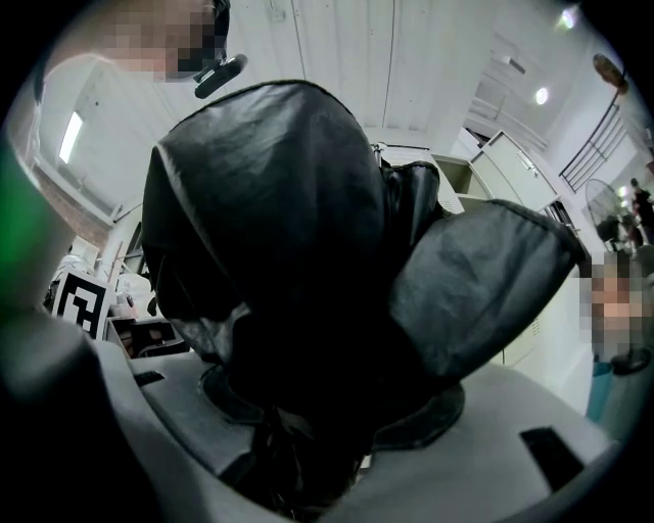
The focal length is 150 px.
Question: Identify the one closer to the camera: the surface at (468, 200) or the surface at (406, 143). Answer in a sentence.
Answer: Of the surface at (468, 200) and the surface at (406, 143), the lower depth value goes to the surface at (468, 200).

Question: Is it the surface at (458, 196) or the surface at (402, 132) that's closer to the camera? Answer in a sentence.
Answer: Of the two, the surface at (458, 196) and the surface at (402, 132), the one nearest the camera is the surface at (458, 196).

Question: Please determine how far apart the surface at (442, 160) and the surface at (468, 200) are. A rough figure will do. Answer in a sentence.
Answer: The real-world distance between the surface at (442, 160) and the surface at (468, 200) is approximately 23cm.

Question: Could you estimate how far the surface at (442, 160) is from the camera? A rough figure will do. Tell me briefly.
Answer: The depth of the surface at (442, 160) is 58cm.

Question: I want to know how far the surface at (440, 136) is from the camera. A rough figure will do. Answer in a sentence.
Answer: From where the picture was taken, the surface at (440, 136) is about 108cm away.

